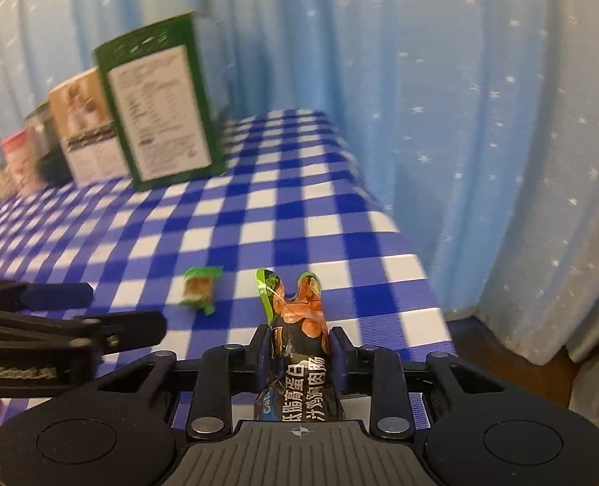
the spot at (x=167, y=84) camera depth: 30 cm
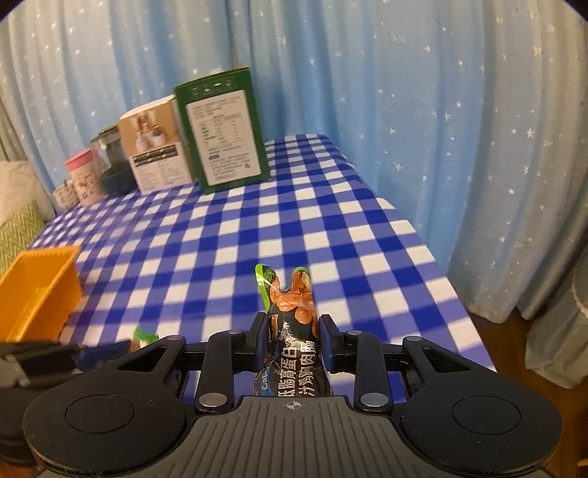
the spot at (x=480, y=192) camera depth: 73 cm
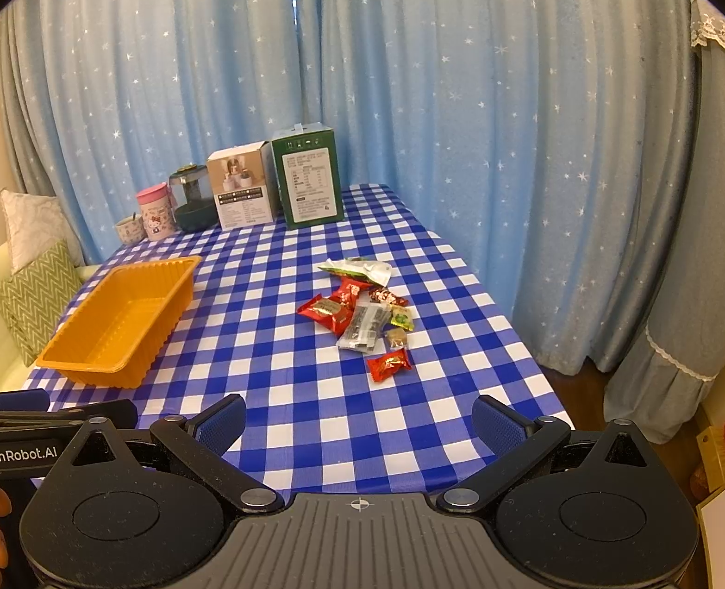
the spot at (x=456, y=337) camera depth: 42 cm
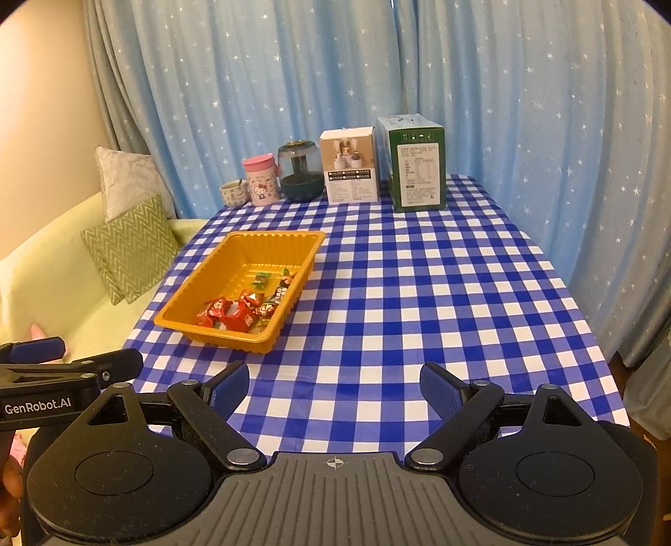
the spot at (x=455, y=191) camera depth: 81 cm
